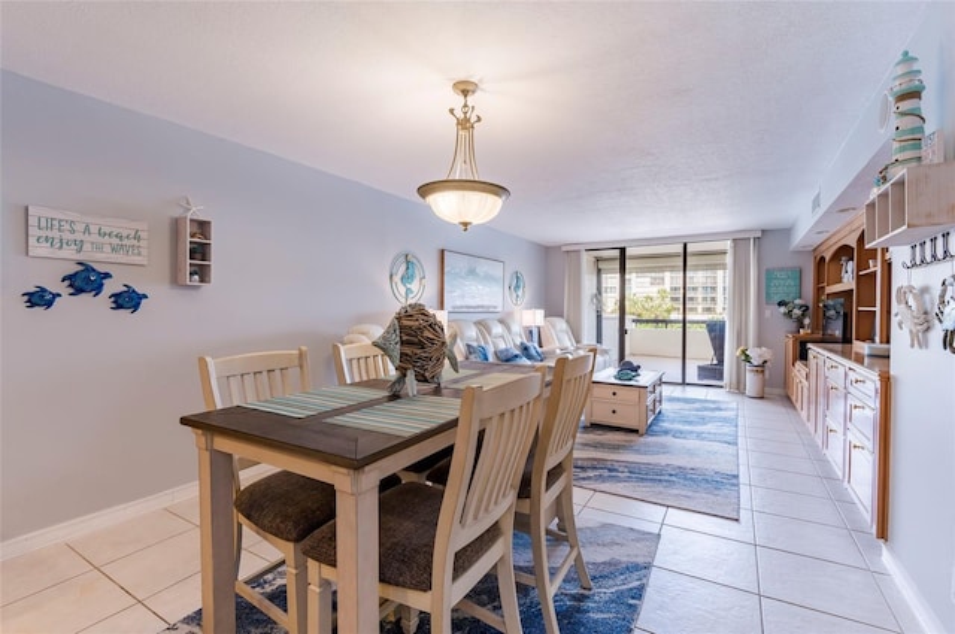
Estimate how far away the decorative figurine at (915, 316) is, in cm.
175.8
